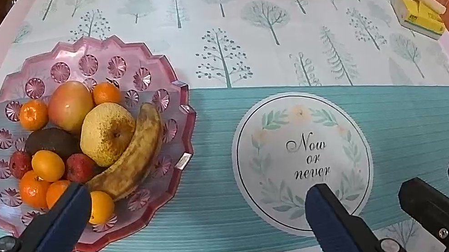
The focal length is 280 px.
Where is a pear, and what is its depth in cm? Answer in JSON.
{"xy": [107, 133], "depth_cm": 28.2}
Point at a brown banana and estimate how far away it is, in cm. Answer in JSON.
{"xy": [136, 157], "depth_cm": 27.4}
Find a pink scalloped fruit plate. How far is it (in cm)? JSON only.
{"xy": [111, 64], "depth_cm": 36.2}
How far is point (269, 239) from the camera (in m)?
0.285
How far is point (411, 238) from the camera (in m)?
0.268
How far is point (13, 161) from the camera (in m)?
0.272
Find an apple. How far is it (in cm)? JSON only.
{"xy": [71, 104], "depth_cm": 30.3}
